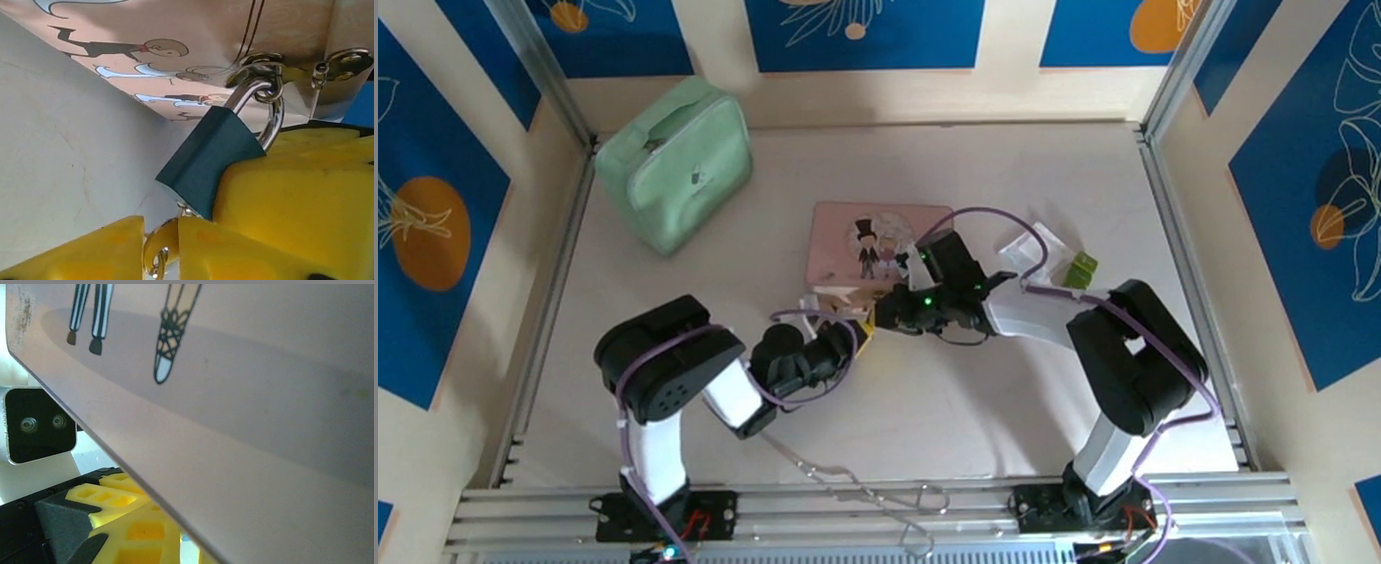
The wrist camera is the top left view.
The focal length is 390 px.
Q: fingertip offset to the padlock at (212,153) in gripper frame? Answer in a sentence.

1.2 cm to the right, 1.8 cm up and 1.0 cm forward to get there.

